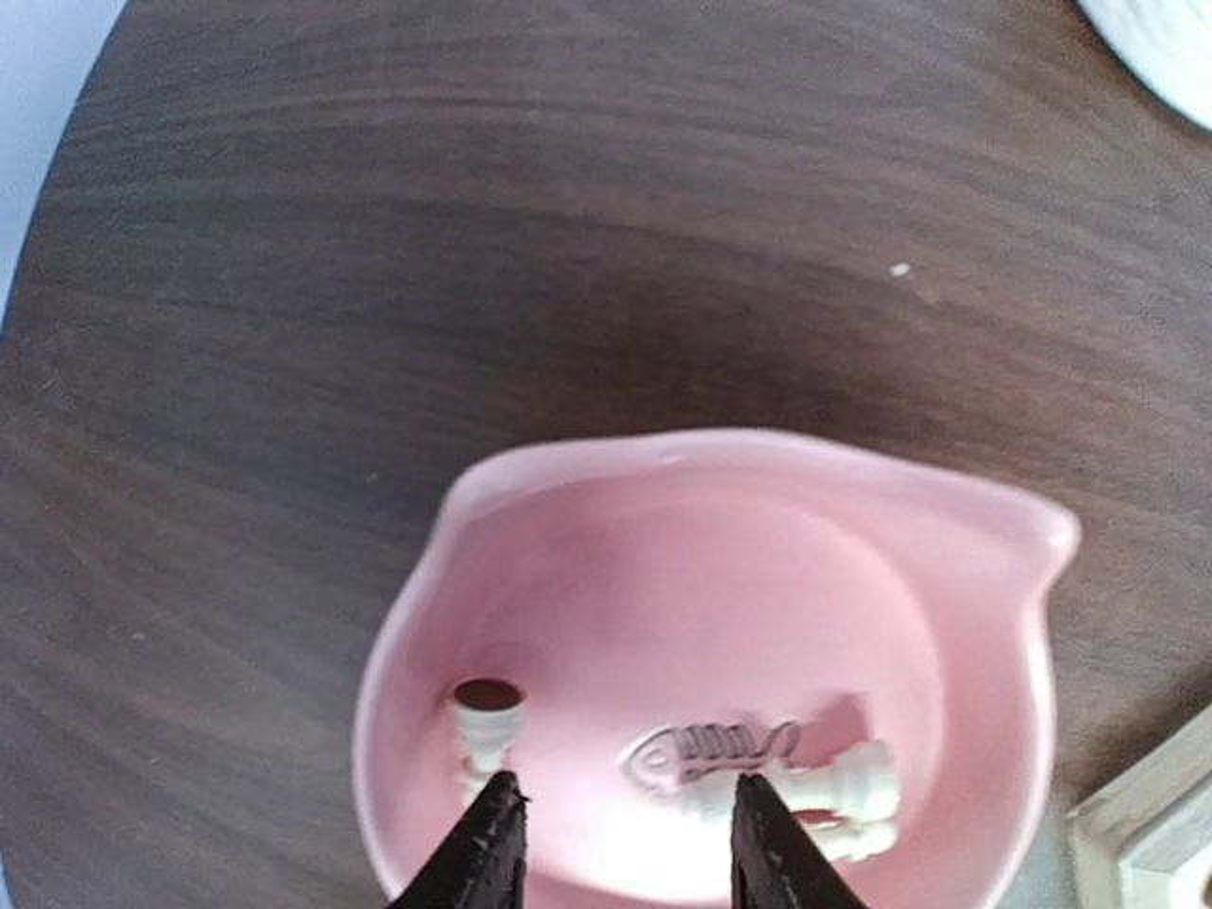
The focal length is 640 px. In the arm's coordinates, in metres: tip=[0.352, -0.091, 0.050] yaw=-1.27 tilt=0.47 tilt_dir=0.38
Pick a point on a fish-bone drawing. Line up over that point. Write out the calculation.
Fish-bone drawing: pixel (705, 748)
Spot straight below the gripper: (636, 735)
Error right in the image ≈ 0.014 m
Error up in the image ≈ -0.002 m
Image right, in the arm's axes = (cos(yaw), sin(yaw)) = (cos(-1.27), sin(-1.27)) = (0.296, -0.955)
Image up, in the arm's axes = (-sin(yaw), cos(yaw)) = (0.955, 0.296)
Move = error right × image right + error up × image up = 0.014 × (0.296, -0.955) + (-0.002) × (0.955, 0.296) = (0.002, -0.014) m
Goal = tip + move = (0.352, -0.091) + (0.002, -0.014) = (0.354, -0.105) m
Distance to move = √(0.002² + (-0.014)²) = 0.014 m
Lined up before moving (within 0.02 m)? 0.014 < 0.02, so yes
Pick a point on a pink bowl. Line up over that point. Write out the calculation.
Pink bowl: pixel (985, 550)
Spot straight below the gripper: (636, 735)
Error right in the image ≈ 0.055 m
Error up in the image ≈ 0.042 m
Image right, in the arm's axes = (cos(yaw), sin(yaw)) = (cos(-1.27), sin(-1.27)) = (0.296, -0.955)
Image up, in the arm's axes = (-sin(yaw), cos(yaw)) = (0.955, 0.296)
Move = error right × image right + error up × image up = 0.055 × (0.296, -0.955) + 0.042 × (0.955, 0.296) = (0.056, -0.040) m
Goal = tip + move = (0.352, -0.091) + (0.056, -0.040) = (0.408, -0.131) m
Distance to move = √(0.056² + (-0.040)²) = 0.069 m
Lined up before moving (within 0.02 m)? 0.069 ≥ 0.02, so no
